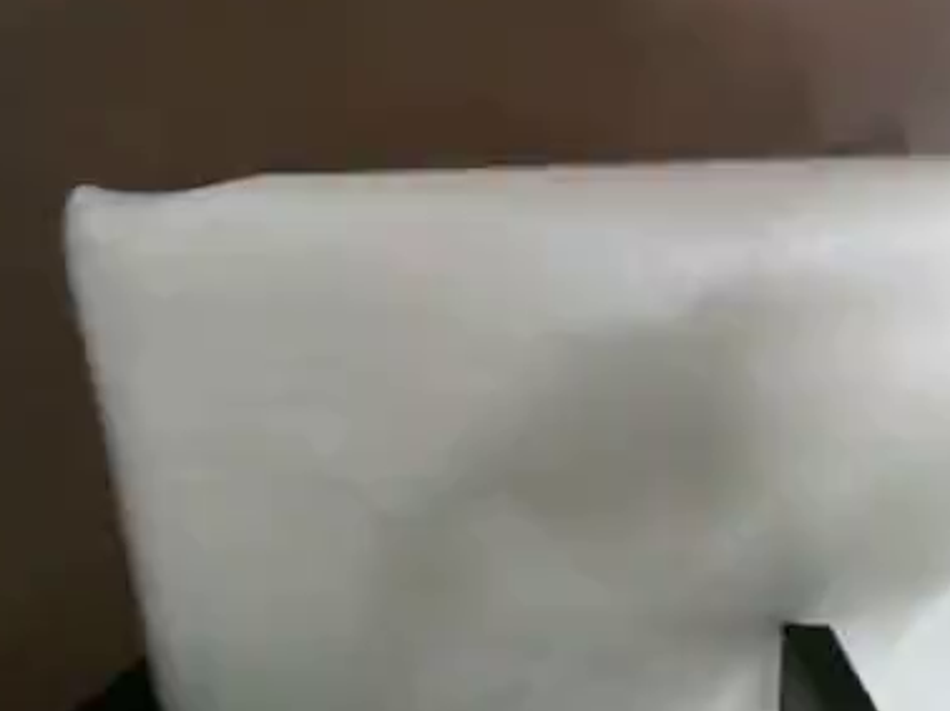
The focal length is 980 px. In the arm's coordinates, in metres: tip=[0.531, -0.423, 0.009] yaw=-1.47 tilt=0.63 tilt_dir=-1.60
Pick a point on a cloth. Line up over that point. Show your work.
Cloth: pixel (493, 458)
Spot straight below the gripper: (500, 638)
Gap right in the picture ≈ -0.015 m
Gap up in the picture ≈ 0.040 m
Picture right, in the arm's axes = (cos(yaw), sin(yaw)) = (cos(-1.47), sin(-1.47)) = (0.101, -0.995)
Picture up, in the arm's axes = (-sin(yaw), cos(yaw)) = (0.995, 0.101)
Move = gap right * picture right + gap up * picture up = -0.015 * (0.101, -0.995) + 0.040 * (0.995, 0.101) = (0.038, 0.019) m
Target = tip + move = (0.531, -0.423) + (0.038, 0.019) = (0.569, -0.404) m
Distance to move = sqrt(0.038^2 + 0.019^2) = 0.042 m
Already lined up (within 0.02 m)? 0.042 >= 0.02, so no
